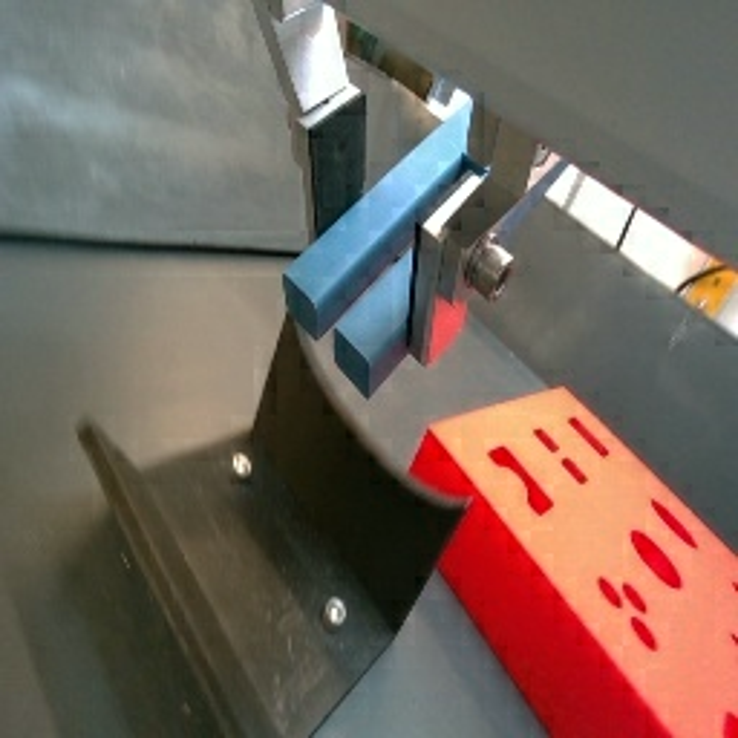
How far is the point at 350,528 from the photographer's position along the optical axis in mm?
228

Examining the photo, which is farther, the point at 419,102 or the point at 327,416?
the point at 419,102

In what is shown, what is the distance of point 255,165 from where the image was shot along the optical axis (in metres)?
0.448

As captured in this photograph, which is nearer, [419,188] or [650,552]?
[419,188]

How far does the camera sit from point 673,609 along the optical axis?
0.259 metres

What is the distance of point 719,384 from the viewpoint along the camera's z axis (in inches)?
19.02

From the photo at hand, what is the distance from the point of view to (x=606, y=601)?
235 millimetres

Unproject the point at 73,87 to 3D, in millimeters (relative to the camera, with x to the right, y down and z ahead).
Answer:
(-209, -154, 324)

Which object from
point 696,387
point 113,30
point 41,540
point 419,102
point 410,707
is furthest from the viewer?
point 419,102

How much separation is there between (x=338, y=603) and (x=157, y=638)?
7.7 cm

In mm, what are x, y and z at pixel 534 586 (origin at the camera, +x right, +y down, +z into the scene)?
(90, 84, 231)

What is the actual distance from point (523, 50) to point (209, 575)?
0.616 ft

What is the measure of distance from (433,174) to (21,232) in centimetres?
28.0

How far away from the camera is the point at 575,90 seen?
0.203ft

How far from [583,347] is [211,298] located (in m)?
0.438

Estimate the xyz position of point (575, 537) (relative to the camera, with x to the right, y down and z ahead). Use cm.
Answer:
(12.6, 7.4, 26.2)

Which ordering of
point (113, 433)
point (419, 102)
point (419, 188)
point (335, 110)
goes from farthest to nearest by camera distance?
point (419, 102)
point (113, 433)
point (419, 188)
point (335, 110)

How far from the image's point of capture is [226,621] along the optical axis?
0.607ft

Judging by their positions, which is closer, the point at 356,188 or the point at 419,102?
the point at 356,188

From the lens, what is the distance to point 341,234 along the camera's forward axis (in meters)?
0.145

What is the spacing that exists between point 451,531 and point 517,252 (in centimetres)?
46.8

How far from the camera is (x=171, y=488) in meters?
0.215

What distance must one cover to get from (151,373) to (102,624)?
126 mm
